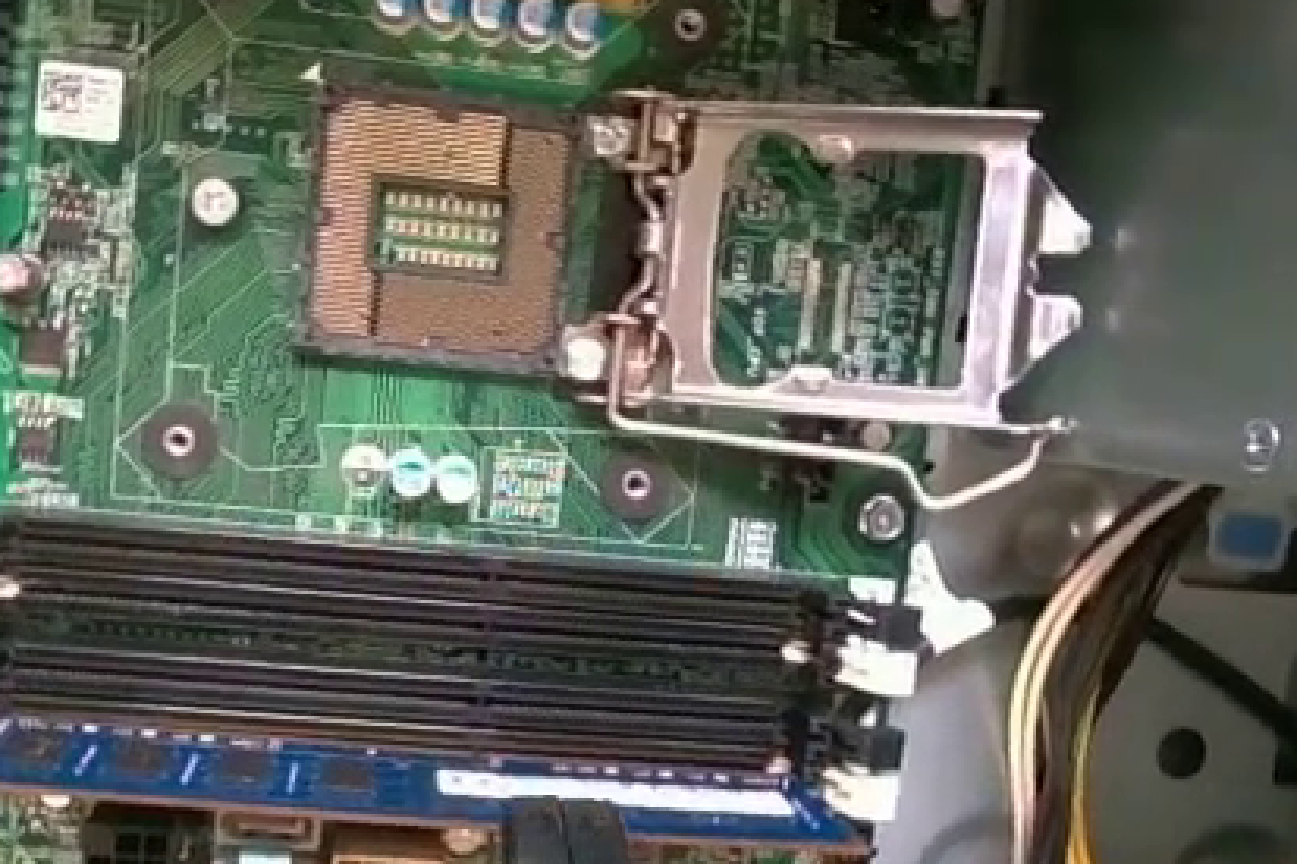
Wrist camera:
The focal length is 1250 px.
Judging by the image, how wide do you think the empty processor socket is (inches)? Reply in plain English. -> The breadth of the empty processor socket is about 1.6 inches.
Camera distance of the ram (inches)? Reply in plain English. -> The ram has a depth from the camera of 7.2 inches.
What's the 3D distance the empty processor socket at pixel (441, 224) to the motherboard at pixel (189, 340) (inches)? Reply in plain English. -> The Euclidean distance from the empty processor socket to the motherboard measures 1.7 inches.
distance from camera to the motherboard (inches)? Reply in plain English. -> The camera depth at the motherboard is 7.8 inches.
